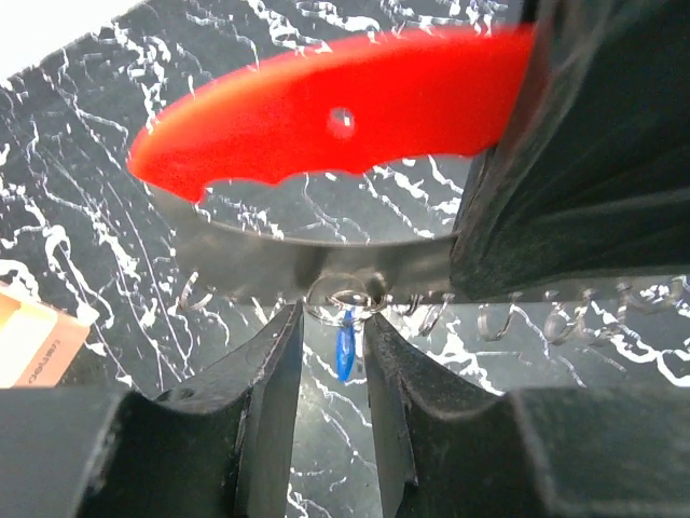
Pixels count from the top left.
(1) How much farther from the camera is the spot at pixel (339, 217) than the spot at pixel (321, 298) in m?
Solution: 0.209 m.
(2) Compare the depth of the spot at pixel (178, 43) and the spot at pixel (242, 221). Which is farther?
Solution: The spot at pixel (178, 43).
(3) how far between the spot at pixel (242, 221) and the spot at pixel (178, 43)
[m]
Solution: 0.211 m.
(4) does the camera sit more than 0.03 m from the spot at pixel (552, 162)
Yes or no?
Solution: Yes.
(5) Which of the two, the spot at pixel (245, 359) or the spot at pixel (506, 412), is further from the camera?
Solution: The spot at pixel (245, 359).
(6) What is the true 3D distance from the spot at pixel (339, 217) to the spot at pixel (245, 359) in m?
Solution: 0.263 m.
